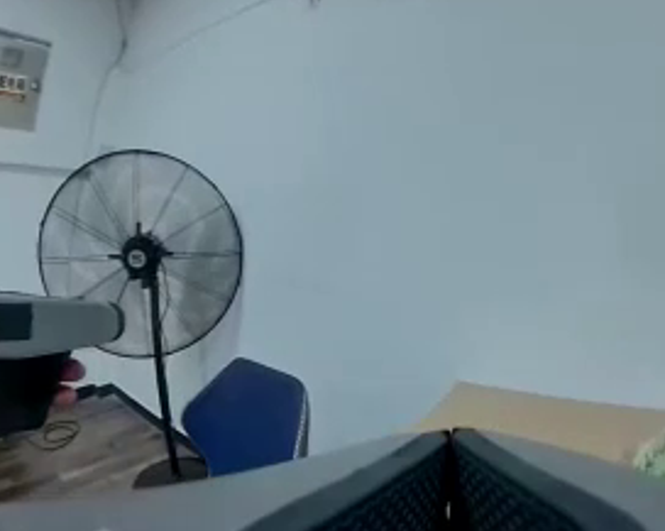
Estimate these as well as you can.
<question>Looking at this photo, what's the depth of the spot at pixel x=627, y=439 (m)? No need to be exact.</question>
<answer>0.58</answer>
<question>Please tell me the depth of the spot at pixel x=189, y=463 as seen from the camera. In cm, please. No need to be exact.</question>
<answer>177</answer>
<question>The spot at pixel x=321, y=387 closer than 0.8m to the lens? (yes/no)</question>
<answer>no</answer>
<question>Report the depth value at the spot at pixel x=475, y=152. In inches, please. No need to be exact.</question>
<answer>37</answer>
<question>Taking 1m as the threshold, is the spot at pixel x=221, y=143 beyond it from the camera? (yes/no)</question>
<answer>yes</answer>
